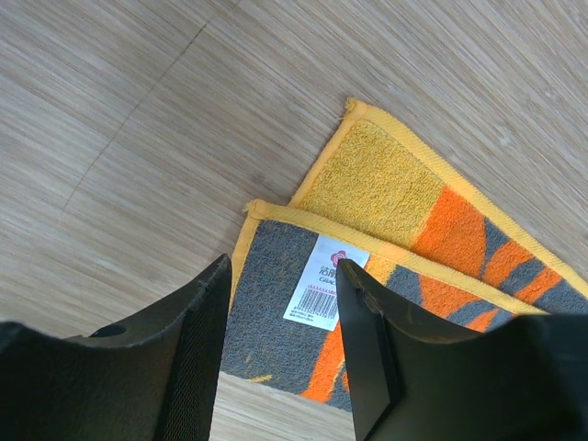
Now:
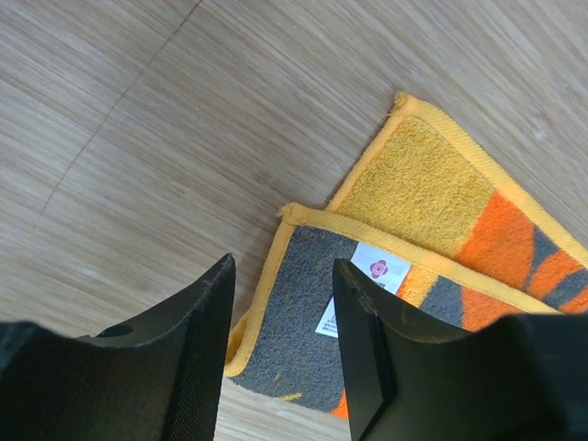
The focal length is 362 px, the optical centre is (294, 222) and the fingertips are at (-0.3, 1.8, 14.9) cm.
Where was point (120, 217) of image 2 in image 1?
[132, 213]
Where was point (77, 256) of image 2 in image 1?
[93, 248]
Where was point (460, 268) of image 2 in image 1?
[416, 258]
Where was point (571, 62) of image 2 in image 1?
[530, 77]
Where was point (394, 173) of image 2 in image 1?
[350, 170]
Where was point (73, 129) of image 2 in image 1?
[92, 135]
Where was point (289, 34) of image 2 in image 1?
[281, 54]
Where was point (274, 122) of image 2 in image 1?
[267, 130]
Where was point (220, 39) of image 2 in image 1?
[221, 58]
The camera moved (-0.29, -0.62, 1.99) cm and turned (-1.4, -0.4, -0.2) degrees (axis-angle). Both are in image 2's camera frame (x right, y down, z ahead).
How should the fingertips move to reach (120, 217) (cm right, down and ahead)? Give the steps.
Match in image 1: (132, 213)
Lens distortion: small
Corrected for the turn = (132, 213) rotated by (1.4, 0.4, 0.2) degrees = (135, 204)
Disparity in x = 135 - 120 = 15 px
Pixels from centre = 135 - 294 = -159 px
Depth = (focal length · move right - pixels from centre · move ahead) / disparity = (362 · (-0.29) - (-159) · 1.99) / 15 = (-104.98 - (-316.41)) / 15 = 211.43 / 15 = 14.1 cm
Right of the camera = (x - centre x) · depth / focal length = (120 - 294) · 14.1 / 362 = -6.8 cm
Down from the camera = (y - centre y) · depth / focal length = (217 - 222) · 14.1 / 362 = -0.2 cm
From the fingertips = (right, down, depth) - fingertips = (-6.8, -0.2, 14.1) - (-0.3, 1.8, 14.9) = (-6.5, -2.0, -0.8) cm
Between the fingers? no
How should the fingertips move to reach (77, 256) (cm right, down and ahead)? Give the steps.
Match in image 1: (93, 248)
Lens distortion: small
Corrected for the turn = (93, 248) rotated by (1.4, 0.4, 0.2) degrees = (97, 238)
Disparity in x = 97 - 77 = 20 px
Pixels from centre = 97 - 294 = -197 px
Depth = (focal length · move right - pixels from centre · move ahead) / disparity = (362 · (-0.29) - (-197) · 1.99) / 20 = (-104.98 - (-392.03)) / 20 = 287.05 / 20 = 14.4 cm
Right of the camera = (x - centre x) · depth / focal length = (77 - 294) · 14.4 / 362 = -8.6 cm
Down from the camera = (y - centre y) · depth / focal length = (256 - 222) · 14.4 / 362 = 1.4 cm
From the fingertips = (right, down, depth) - fingertips = (-8.6, 1.4, 14.4) - (-0.3, 1.8, 14.9) = (-8.3, -0.4, -0.5) cm
Between the fingers? no
